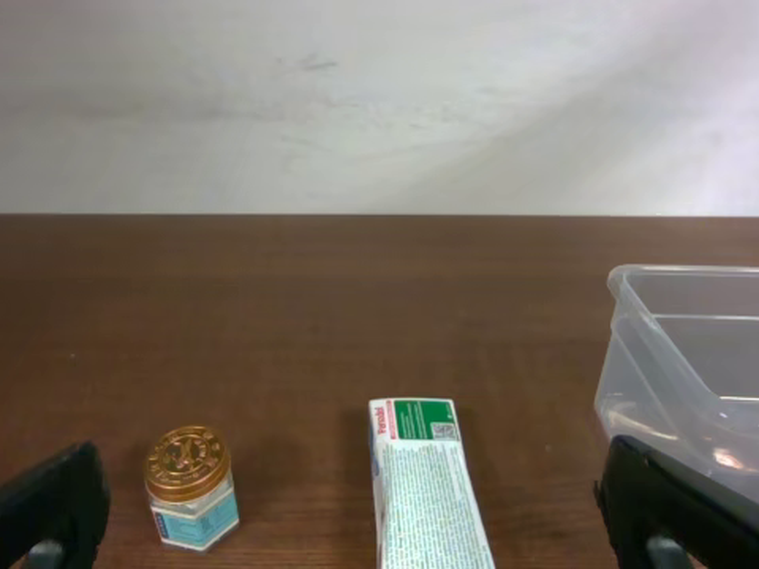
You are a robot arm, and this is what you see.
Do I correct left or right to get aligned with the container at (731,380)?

Right.

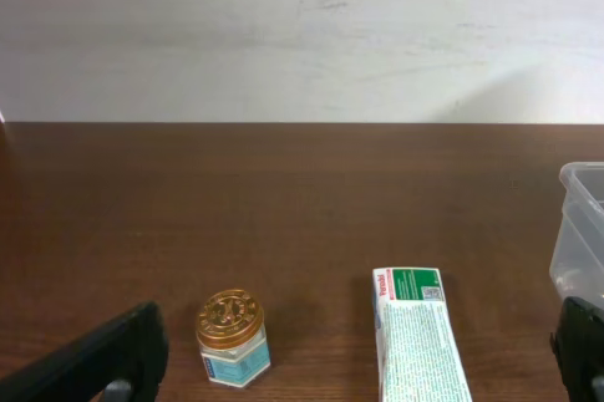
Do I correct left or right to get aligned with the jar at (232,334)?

Left.

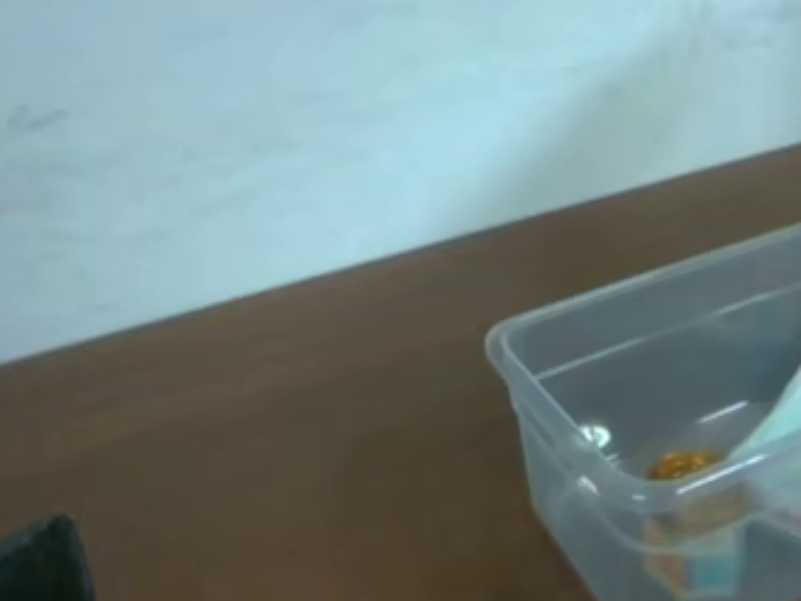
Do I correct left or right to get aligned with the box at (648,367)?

Right.

